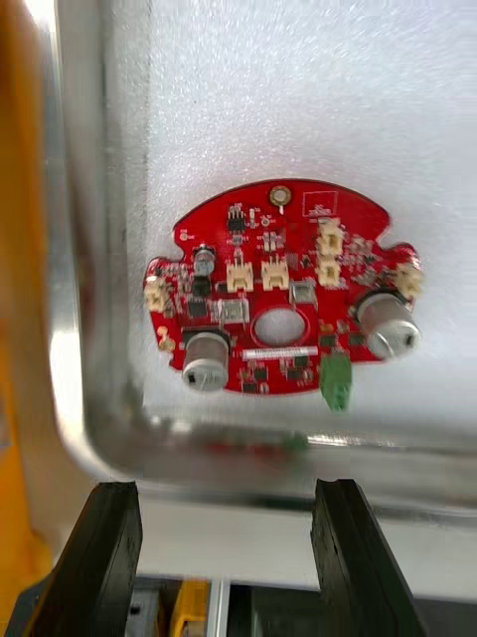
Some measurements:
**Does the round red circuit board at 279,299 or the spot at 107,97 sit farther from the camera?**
the round red circuit board at 279,299

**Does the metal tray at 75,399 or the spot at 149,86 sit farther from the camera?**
the metal tray at 75,399

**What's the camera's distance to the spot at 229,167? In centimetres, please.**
12.1 cm

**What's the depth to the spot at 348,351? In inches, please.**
5.7 in

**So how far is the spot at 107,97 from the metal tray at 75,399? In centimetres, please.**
9.8 cm

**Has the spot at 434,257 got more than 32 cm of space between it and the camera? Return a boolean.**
false

